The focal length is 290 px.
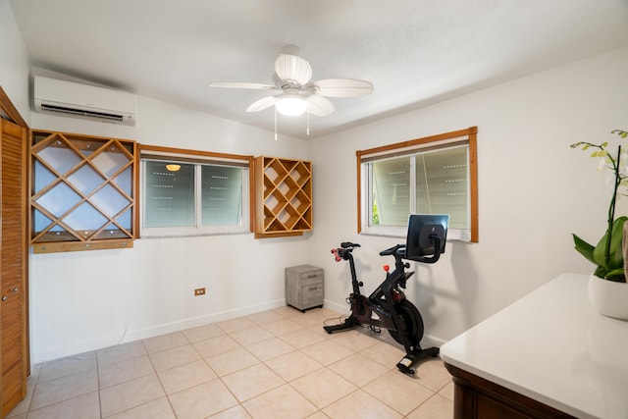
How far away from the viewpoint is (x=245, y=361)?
8.61 feet

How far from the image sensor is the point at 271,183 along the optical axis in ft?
12.6

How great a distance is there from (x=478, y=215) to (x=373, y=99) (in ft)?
4.75

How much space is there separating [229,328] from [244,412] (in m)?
1.52

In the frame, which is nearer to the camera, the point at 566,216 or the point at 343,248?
the point at 566,216

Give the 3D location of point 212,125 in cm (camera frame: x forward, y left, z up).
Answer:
(354, 125, 104)

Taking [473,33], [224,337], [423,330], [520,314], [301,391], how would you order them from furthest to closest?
1. [224,337]
2. [423,330]
3. [301,391]
4. [473,33]
5. [520,314]

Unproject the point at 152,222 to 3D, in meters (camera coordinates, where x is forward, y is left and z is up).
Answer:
(3.28, 1.84, -0.15)

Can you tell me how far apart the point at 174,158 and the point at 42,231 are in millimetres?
1343

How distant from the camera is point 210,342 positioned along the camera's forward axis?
3.00 metres

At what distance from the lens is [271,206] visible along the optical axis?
402cm

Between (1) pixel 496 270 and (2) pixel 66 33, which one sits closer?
(2) pixel 66 33

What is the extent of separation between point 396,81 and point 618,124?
1.51m

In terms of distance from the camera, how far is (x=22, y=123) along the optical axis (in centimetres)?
218

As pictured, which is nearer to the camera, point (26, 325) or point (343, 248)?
point (26, 325)

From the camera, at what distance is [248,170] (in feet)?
12.7

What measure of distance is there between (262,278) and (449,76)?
3.16 metres

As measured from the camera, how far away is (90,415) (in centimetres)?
192

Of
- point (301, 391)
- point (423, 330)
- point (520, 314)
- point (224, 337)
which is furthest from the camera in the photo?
point (224, 337)

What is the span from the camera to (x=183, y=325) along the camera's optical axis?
131 inches

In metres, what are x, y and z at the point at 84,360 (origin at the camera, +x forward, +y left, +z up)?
(2.62, 2.08, -1.37)

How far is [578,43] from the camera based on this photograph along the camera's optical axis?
1.85 m

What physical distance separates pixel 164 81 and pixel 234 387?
2704mm
